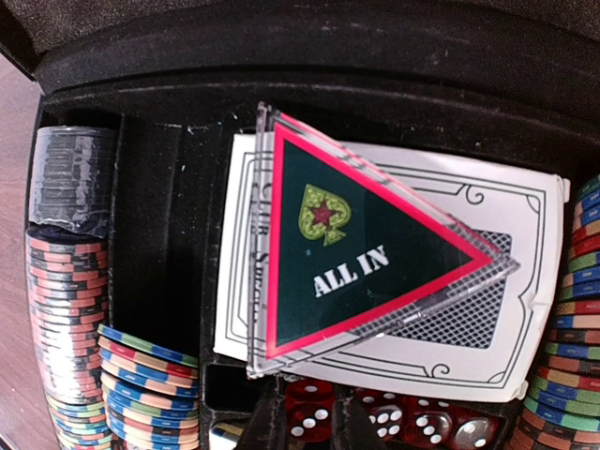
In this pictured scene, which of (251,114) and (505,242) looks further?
(251,114)

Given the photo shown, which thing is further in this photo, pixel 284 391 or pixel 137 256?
pixel 137 256

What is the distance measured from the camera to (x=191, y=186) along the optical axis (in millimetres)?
112

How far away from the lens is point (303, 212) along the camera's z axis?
0.074 m

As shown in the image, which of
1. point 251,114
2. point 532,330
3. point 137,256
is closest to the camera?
point 532,330

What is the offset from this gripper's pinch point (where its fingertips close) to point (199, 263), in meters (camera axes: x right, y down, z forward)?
(-0.040, -0.040, 0.019)

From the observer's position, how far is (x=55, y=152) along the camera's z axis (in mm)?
83

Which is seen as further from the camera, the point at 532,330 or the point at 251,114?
the point at 251,114

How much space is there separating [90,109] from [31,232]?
51mm

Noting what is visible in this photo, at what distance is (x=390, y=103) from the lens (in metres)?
0.065

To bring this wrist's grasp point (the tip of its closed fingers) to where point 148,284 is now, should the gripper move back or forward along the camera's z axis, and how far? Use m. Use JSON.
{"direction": "forward", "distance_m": 0.019}

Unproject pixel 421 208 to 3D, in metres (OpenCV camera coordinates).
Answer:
(0.025, -0.003, 0.066)

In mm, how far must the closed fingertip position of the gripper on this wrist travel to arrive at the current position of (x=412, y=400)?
33

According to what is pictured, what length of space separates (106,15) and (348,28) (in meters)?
0.079

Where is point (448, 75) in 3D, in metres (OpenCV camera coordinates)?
(0.032, -0.033, 0.061)

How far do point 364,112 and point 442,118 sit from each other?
0.019m

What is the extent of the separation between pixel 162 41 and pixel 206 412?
0.386ft

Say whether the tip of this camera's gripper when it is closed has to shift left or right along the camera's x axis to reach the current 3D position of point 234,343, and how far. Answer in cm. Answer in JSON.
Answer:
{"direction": "left", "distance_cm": 2.2}

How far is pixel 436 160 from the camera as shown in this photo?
0.069m

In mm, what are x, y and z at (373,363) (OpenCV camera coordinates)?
(17, 36, 74)

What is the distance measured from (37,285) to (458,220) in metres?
0.135

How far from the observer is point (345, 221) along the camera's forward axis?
7.1cm

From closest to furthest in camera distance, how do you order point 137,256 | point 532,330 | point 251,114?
point 532,330 < point 251,114 < point 137,256

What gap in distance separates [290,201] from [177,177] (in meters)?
0.060

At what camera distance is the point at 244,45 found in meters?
0.069

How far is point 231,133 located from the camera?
3.43 inches

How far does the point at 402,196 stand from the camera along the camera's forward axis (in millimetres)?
67
